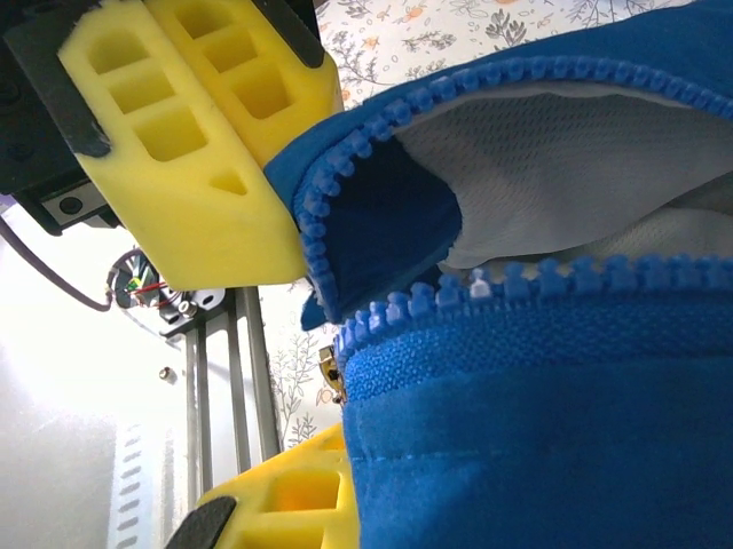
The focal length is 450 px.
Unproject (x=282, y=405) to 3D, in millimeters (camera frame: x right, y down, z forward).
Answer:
(-54, 81, 276)

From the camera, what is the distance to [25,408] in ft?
1.308

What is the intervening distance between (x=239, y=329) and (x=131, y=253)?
0.183 metres

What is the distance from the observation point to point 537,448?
0.045m

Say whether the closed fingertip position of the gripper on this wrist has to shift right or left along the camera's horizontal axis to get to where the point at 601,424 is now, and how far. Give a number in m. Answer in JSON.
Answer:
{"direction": "right", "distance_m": 0.022}

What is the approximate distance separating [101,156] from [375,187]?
0.151ft

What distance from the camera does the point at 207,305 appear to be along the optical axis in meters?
0.336

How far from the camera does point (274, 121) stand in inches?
3.19

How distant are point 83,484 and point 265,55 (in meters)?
0.361

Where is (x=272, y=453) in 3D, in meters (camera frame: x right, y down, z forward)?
(-0.058, 0.106, 0.263)

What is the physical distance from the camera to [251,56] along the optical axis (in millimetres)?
90

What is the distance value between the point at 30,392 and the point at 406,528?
0.484m

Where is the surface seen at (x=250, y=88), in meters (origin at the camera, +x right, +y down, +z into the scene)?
(-0.023, -0.035, 0.085)

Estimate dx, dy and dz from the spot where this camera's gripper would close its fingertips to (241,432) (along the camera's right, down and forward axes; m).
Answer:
(-0.082, 0.064, 0.187)

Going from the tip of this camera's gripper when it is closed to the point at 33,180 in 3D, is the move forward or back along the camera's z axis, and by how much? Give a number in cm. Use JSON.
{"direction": "forward", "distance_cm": 2.5}

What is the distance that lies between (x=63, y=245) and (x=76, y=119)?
1.757ft

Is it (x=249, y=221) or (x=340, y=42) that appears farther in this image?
(x=340, y=42)

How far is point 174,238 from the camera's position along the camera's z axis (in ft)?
0.263

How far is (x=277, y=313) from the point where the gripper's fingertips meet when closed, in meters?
0.229

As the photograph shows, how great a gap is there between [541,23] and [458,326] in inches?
13.95

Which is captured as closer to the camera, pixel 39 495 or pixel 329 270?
pixel 329 270

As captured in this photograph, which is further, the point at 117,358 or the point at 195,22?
the point at 117,358

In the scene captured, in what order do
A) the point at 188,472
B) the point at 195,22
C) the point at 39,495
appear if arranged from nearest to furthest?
the point at 195,22, the point at 188,472, the point at 39,495

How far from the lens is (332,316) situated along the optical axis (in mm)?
76

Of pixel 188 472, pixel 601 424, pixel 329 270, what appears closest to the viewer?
pixel 601 424

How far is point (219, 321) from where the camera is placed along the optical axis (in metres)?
0.337

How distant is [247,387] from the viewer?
0.968 ft
